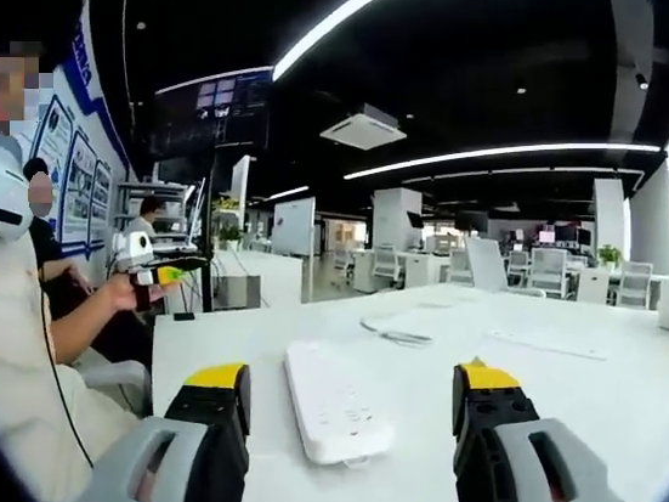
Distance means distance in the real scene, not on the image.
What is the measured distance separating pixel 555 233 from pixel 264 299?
19.007 feet

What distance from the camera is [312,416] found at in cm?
17.9

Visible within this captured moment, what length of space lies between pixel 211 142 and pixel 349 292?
3.986 metres

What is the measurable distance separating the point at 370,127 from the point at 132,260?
10.866 ft

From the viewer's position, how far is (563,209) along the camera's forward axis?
12.750 feet

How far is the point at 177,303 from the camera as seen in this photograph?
1670mm

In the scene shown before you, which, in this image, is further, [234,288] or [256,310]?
[234,288]

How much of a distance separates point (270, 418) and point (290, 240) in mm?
2679

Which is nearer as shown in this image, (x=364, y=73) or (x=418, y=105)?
(x=364, y=73)

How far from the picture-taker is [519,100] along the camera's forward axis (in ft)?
6.948

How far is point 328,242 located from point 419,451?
17.082ft

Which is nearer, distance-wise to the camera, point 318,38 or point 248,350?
point 248,350

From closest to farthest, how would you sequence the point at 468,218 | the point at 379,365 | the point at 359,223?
the point at 379,365 → the point at 468,218 → the point at 359,223

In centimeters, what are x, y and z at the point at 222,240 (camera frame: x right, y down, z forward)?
(-142.4, -13.9, 305.0)

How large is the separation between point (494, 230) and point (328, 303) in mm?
5472

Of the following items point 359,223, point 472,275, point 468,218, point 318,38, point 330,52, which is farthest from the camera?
point 359,223

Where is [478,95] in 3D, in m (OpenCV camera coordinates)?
(1.696, -1.886, 2.299)

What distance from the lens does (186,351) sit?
0.336 meters

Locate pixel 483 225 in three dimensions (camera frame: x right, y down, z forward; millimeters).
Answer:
(2437, -425, 3683)

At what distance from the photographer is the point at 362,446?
0.150 m

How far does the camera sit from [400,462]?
0.156m

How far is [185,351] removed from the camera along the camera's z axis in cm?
33.5

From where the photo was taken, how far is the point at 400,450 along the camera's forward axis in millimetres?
173
